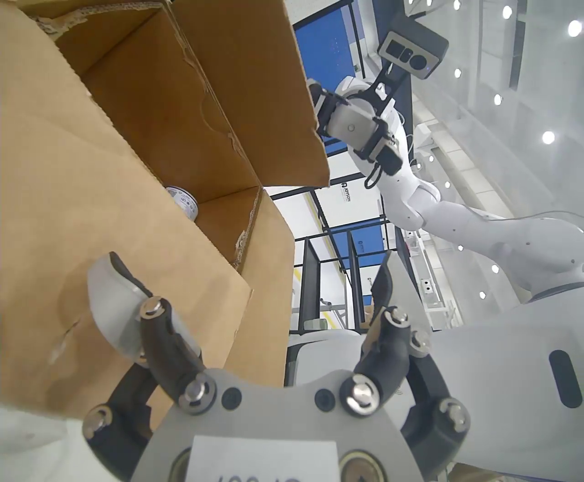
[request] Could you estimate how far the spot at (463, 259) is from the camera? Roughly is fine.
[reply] 434 centimetres
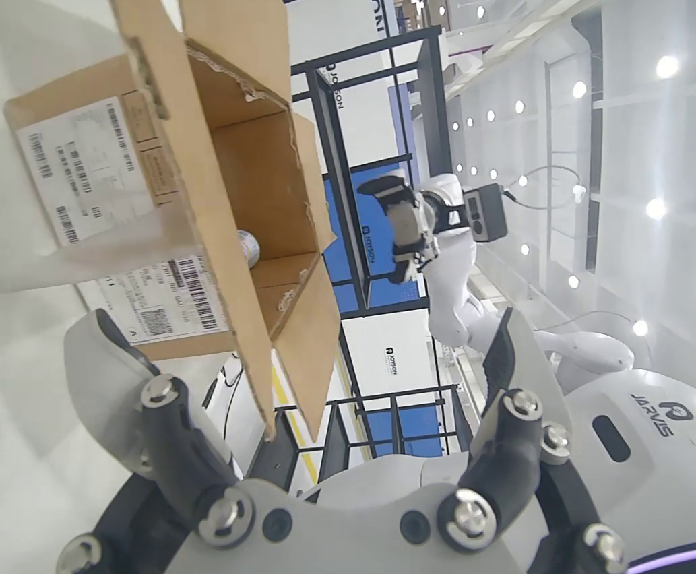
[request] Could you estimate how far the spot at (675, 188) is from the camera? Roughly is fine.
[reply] 349 centimetres
